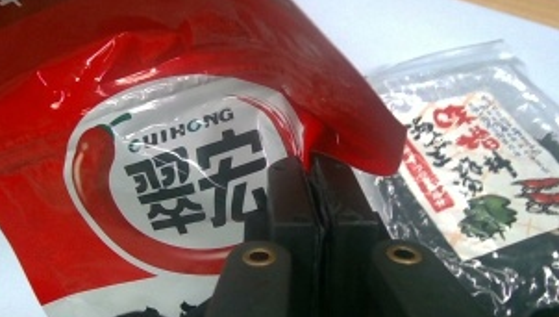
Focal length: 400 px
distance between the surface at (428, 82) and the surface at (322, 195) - 272 millimetres
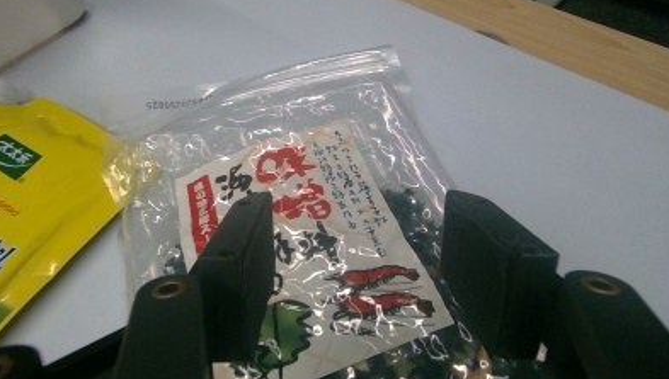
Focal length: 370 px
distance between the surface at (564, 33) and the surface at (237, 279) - 334 millimetres
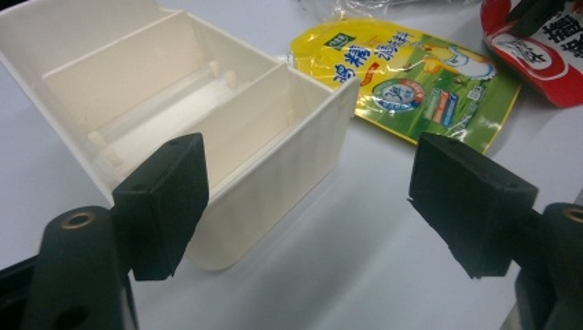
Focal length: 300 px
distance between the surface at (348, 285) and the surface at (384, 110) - 137 millimetres
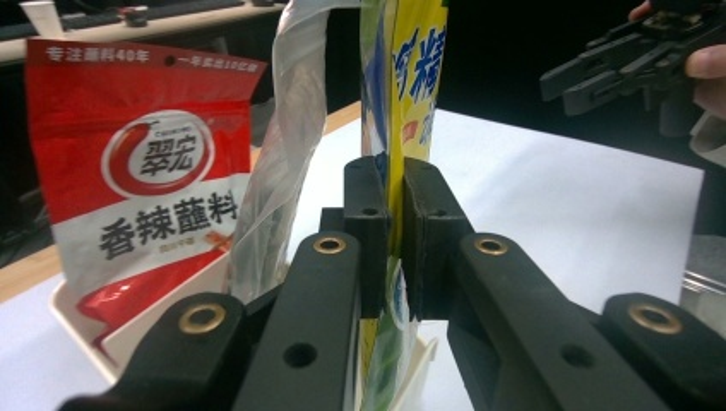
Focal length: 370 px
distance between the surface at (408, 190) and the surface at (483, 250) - 29 millimetres
